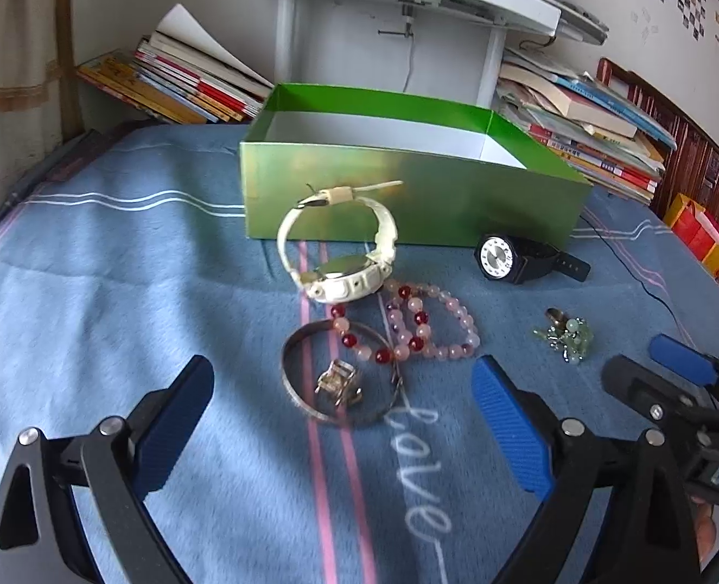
Query: What margin of depth does point (537, 129) have over point (215, 534) in cm? Use a full sentence.
Result: The offset in depth of point (537, 129) relative to point (215, 534) is 30.3 centimeters.
Query: What margin of depth does point (548, 102) have over point (108, 298) in cm? Use a full sentence.
Result: The offset in depth of point (548, 102) relative to point (108, 298) is 18.9 centimeters.
Query: What margin of depth does point (358, 130) have over point (509, 192) in cm? Use a full sentence.
Result: The offset in depth of point (358, 130) relative to point (509, 192) is 13.8 centimeters.
Query: Where along the depth axis is point (267, 181), counting from the camera in cm? Use a full sentence.
Result: The depth of point (267, 181) is 19.3 centimeters.
Query: how far between point (215, 534) and point (267, 181)
[cm] Use a full sentence.
Result: As the crow flies, point (215, 534) to point (267, 181) is 19.1 centimeters.
